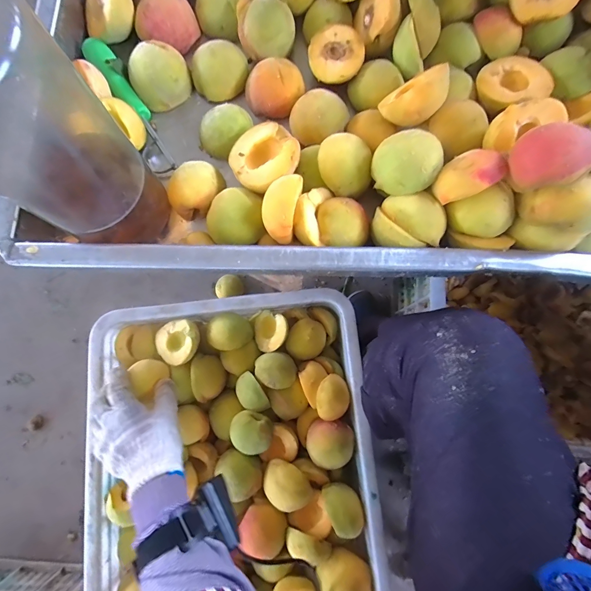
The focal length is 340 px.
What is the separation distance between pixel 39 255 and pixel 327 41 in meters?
0.355

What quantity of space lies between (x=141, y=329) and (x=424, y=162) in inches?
16.86

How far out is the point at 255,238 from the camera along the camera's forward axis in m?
0.325

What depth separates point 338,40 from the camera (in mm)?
355

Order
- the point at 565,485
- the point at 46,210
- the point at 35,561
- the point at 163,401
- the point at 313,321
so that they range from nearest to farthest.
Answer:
the point at 46,210 < the point at 565,485 < the point at 163,401 < the point at 313,321 < the point at 35,561

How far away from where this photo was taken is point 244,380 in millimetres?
450

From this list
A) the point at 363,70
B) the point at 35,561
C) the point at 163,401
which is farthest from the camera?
the point at 35,561

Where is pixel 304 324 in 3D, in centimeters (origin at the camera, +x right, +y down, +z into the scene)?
(1.3, 4.1, 46.7)

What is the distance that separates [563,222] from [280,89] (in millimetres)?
291

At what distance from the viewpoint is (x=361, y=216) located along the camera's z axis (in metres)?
0.308

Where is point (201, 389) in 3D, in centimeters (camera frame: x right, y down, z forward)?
(-12.7, 12.7, 45.4)

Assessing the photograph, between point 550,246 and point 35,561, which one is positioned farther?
point 35,561

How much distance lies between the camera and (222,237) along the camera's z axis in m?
0.327

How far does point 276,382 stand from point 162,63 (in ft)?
1.261

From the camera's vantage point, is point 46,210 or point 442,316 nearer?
point 46,210

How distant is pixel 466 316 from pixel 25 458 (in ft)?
2.943

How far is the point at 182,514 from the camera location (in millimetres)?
317

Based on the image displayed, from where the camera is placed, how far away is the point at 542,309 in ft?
1.915

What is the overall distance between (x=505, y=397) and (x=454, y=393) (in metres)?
0.039

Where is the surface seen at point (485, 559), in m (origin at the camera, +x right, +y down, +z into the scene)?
(0.149, 0.207, 0.264)

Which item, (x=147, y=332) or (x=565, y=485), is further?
(x=147, y=332)

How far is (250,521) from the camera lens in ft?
1.409

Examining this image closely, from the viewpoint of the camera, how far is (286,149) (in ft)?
1.034
